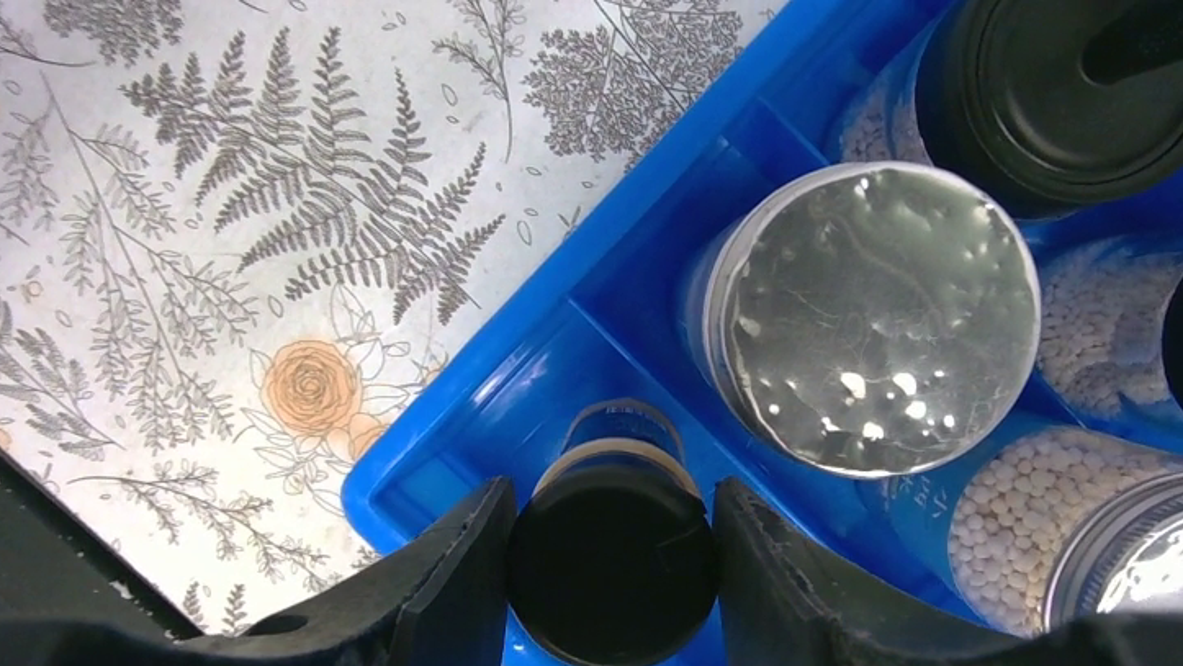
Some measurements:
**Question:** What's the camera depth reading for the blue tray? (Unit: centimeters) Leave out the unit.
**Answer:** 28.1

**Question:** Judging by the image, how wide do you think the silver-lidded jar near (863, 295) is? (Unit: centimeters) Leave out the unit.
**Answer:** 5.7

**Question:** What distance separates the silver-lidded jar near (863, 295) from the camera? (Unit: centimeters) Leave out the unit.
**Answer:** 12.2

